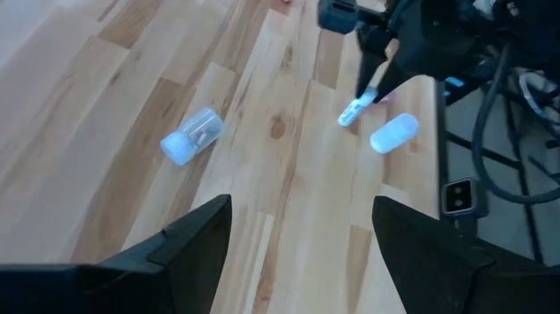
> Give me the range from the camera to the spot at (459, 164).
Roughly 445 mm.
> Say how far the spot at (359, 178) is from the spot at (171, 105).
Roughly 249 mm.
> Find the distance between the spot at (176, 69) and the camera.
Roughly 351 mm.
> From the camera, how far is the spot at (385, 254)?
Roughly 97 mm.
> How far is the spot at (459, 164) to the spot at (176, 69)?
Roughly 435 mm.
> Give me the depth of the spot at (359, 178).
Roughly 377 mm.
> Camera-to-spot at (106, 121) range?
Roughly 300 mm.
